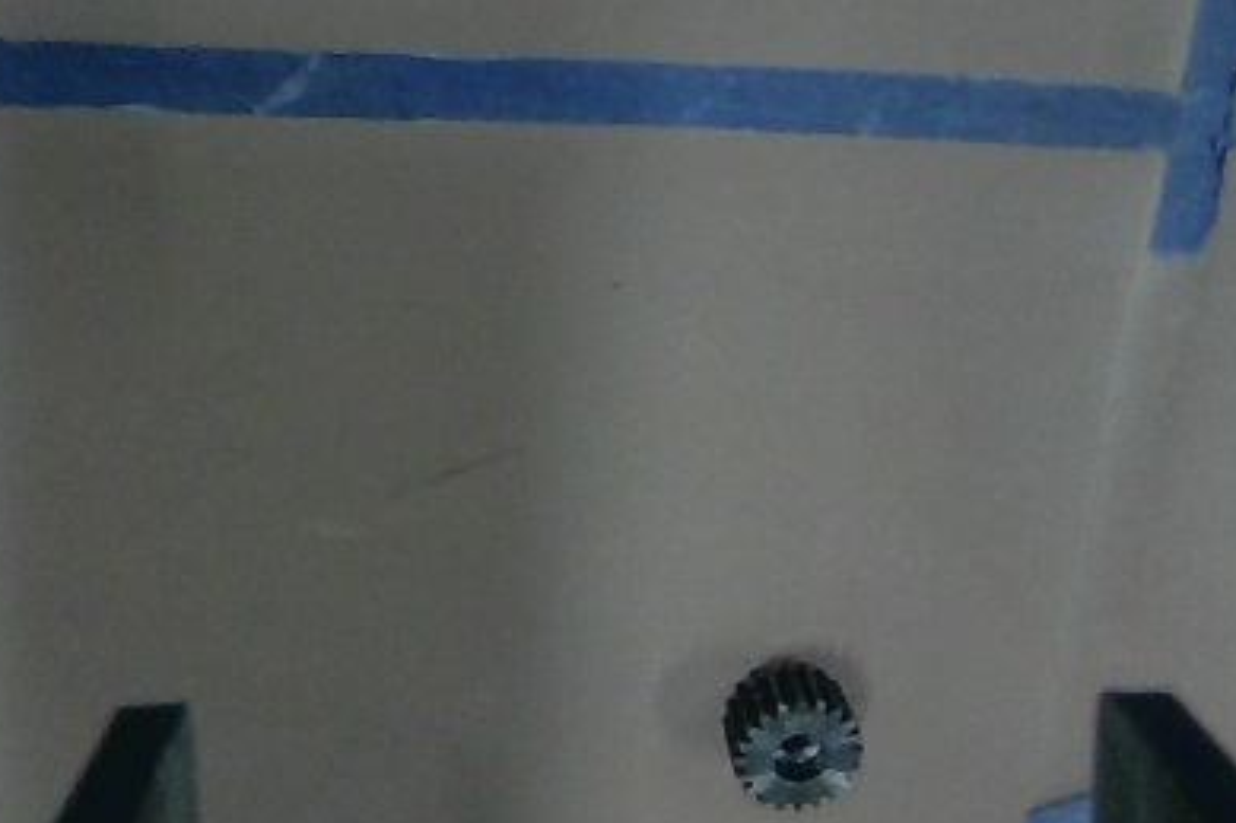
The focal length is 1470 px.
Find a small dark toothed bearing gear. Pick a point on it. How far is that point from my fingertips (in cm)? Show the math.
Where the fingertips would meet: at (634, 728), depth: about 16.0 cm
Small dark toothed bearing gear: at (789, 726), depth: about 24.1 cm
Ahead = object depth - fingertip depth = 24.1 - 16.0 = 8.1 cm
Right of the fingertips: about 3.2 cm
Down from the fingertips: about 2.9 cm
Total distance = sqrt(ahead^2 + right^2 + down^2) = sqrt(8.1^2 + 3.2^2 + 2.9^2) = 9.2 cm
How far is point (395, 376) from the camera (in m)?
0.229
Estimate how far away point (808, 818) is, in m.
0.257
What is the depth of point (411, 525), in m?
0.236
